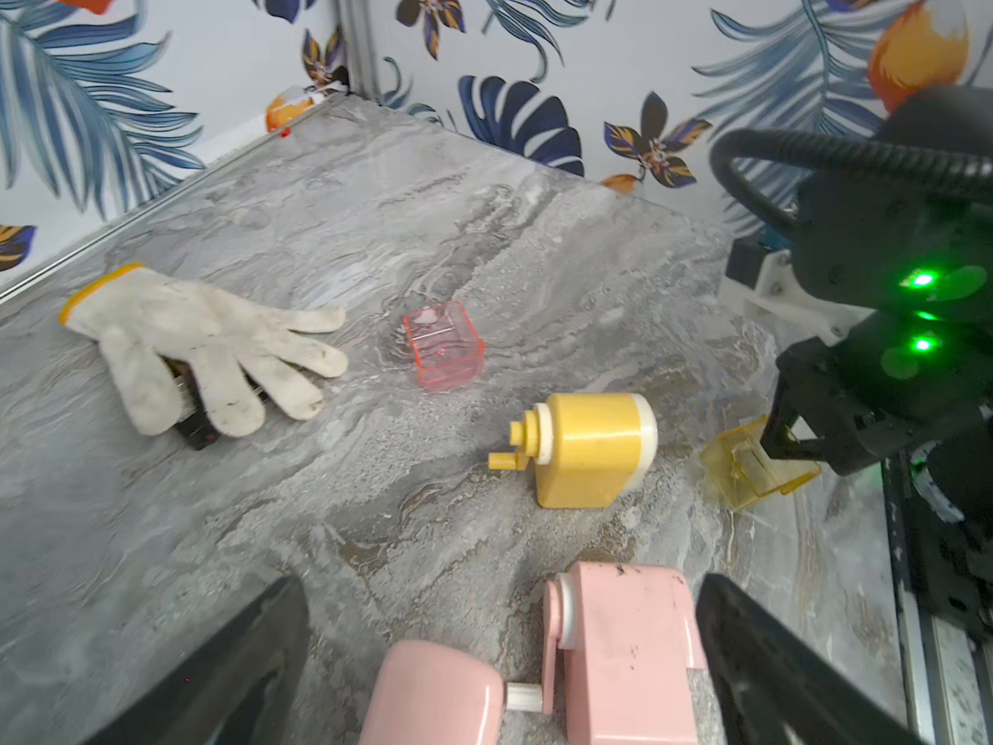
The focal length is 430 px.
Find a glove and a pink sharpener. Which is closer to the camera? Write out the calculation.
Glove: at (195, 349), depth ≈ 28.7 cm
Pink sharpener: at (623, 652), depth ≈ 20.8 cm
Compare the depths: 20.8 < 28.7
Closer to the camera: pink sharpener
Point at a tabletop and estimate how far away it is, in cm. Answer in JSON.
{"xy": [366, 230], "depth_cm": 45.3}
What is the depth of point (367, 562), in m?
0.27
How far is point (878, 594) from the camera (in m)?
0.29
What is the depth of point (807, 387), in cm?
25.2
